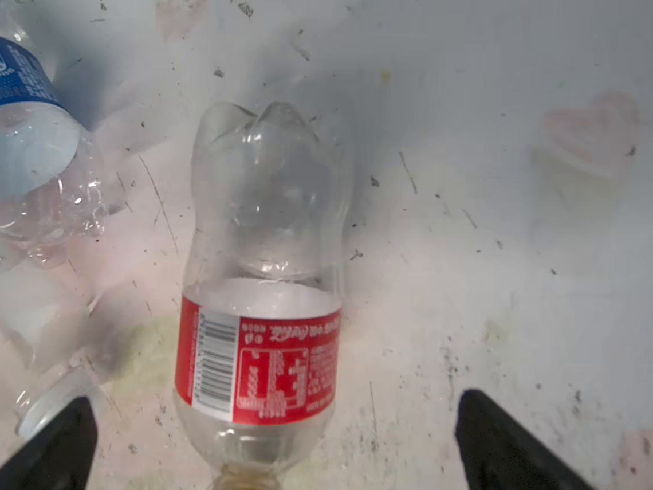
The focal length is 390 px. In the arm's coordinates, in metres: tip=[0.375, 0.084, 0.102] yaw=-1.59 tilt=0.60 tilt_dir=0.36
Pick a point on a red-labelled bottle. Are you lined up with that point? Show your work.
Red-labelled bottle: at (261, 349)
Where the gripper would land if lowered vertically: (292, 369)
Error right in the picture ~ -0.009 m
Error up in the picture ~ 0.007 m
Picture right, in the arm's axes = (cos(yaw), sin(yaw)) = (cos(-1.59), sin(-1.59)) = (-0.019, -1.000)
Picture up, in the arm's axes = (-sin(yaw), cos(yaw)) = (1.000, -0.019)
Move = error right * picture right + error up * picture up = -0.009 * (-0.019, -1.000) + 0.007 * (1.000, -0.019) = (0.007, 0.009) m
New position = tip + move = (0.375, 0.084) + (0.007, 0.009) = (0.382, 0.093) m
Distance to move = sqrt(0.007**2 + 0.009**2) = 0.011 m
Lined up (within 0.02 m)? 0.011 < 0.02, so yes
